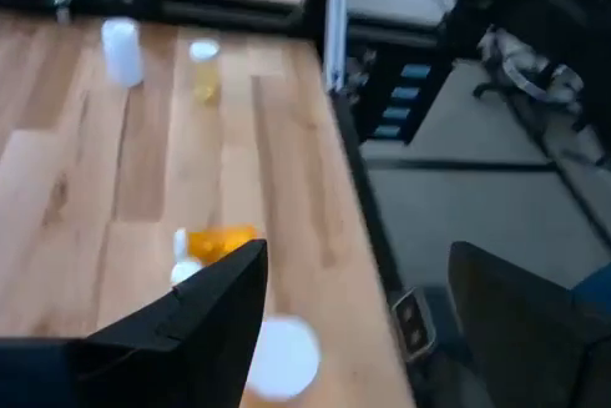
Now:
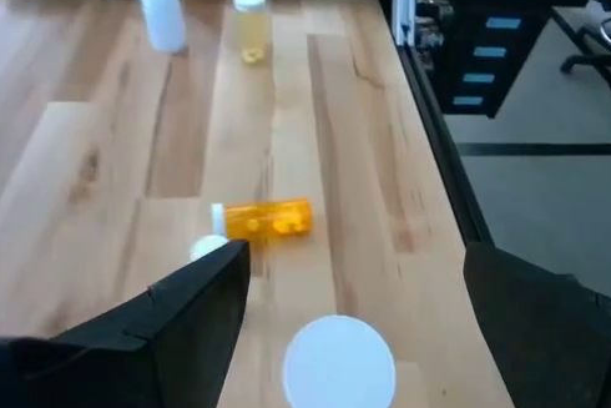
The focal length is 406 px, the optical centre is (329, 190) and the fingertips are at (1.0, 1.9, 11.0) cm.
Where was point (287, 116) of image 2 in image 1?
[234, 151]
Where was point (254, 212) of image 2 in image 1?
[210, 236]
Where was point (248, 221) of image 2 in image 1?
[204, 243]
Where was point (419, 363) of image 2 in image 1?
[336, 352]
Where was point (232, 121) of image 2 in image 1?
[187, 154]
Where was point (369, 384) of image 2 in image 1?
[295, 369]
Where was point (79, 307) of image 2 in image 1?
[60, 318]
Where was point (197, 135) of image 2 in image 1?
[156, 165]
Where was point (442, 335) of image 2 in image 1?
[354, 331]
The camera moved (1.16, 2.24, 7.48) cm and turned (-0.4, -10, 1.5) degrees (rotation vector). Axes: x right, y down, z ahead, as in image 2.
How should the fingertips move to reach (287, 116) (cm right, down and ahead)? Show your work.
Same point in image 1: (234, 151)
Lens distortion: small
Without the rotation = (234, 151) rotated by (0.4, 10, -1.5) degrees = (305, 151)
Shift in y = 151 - 116 = 35 px
Pixels from centre = 151 - 190 = -39 px
Depth = (focal length · move down - pixels from centre · move ahead) / shift = (406 · 2.24 - (-39) · 7.48) / 35 = (909.44 - (-291.72)) / 35 = 1201.16 / 35 = 34.3 cm
Right of the camera = (x - centre x) · depth / focal length = (287 - 329) · 34.3 / 406 = -3.5 cm
Down from the camera = (y - centre y) · depth / focal length = (116 - 190) · 34.3 / 406 = -6.3 cm
Offset = (right, down, depth) - fingertips = (-3.5, -6.3, 34.3) - (1.0, 1.9, 11.0) = (-4.5, -8.2, 23.3) cm
Is that point where the fingertips would close? no
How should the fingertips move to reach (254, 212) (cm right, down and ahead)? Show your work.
Same point in image 1: (210, 236)
Lens distortion: small
Without the rotation = (210, 236) rotated by (0.4, 10, -1.5) degrees = (285, 234)
Shift in x = 285 - 254 = 31 px
Pixels from centre = 285 - 329 = -44 px
Depth = (focal length · move right - pixels from centre · move ahead) / shift = (406 · 1.16 - (-44) · 7.48) / 31 = (470.96 - (-329.12)) / 31 = 800.08 / 31 = 25.8 cm
Right of the camera = (x - centre x) · depth / focal length = (254 - 329) · 25.8 / 406 = -4.8 cm
Down from the camera = (y - centre y) · depth / focal length = (212 - 190) · 25.8 / 406 = 1.4 cm
Offset = (right, down, depth) - fingertips = (-4.8, 1.4, 25.8) - (1.0, 1.9, 11.0) = (-5.8, -0.5, 14.8) cm
Is that point where the fingertips would close? no
